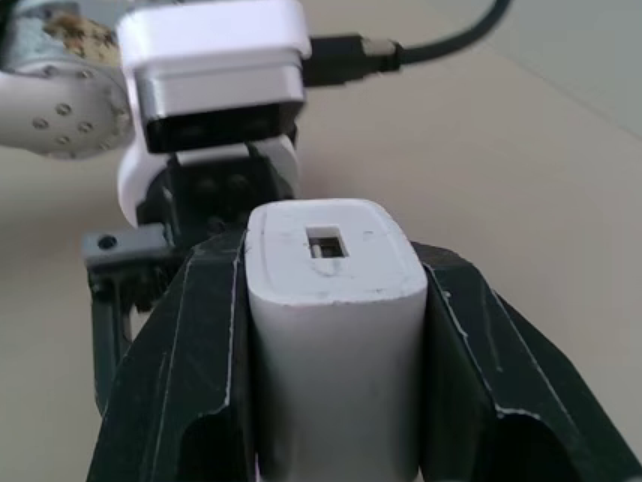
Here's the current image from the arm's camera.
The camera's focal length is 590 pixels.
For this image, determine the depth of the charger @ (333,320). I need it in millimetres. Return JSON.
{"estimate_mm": 69}
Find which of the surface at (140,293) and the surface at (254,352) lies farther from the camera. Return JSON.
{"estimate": "surface at (140,293)"}
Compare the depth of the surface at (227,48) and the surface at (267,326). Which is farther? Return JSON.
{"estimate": "surface at (227,48)"}
